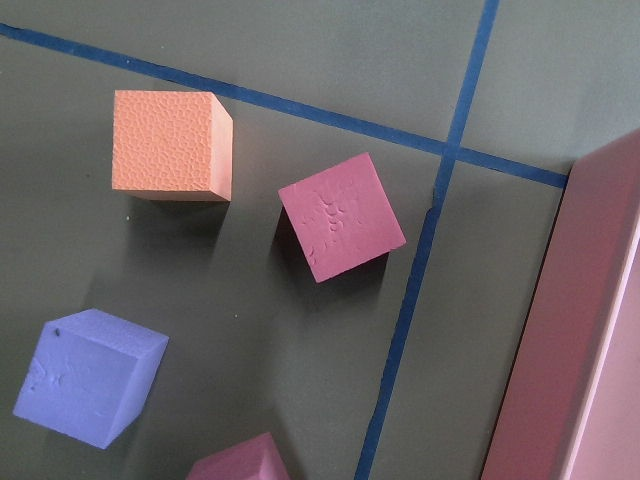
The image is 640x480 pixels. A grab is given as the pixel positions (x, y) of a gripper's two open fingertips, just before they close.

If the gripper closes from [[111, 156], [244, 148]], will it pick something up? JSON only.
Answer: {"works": true}

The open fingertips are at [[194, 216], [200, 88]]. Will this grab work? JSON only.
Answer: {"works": true}

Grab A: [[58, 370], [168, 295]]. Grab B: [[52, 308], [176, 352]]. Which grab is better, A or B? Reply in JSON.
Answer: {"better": "B", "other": "finger_hits_object"}

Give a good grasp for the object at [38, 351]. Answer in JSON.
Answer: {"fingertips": [[58, 313], [155, 398]]}

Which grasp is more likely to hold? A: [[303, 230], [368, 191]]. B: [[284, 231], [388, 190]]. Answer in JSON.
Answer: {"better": "B", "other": "too_narrow"}

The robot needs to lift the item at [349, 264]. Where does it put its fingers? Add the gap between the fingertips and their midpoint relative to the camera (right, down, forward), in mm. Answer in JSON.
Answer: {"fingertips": [[284, 243], [396, 195]], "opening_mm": 81, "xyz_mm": [13, -13, 309]}

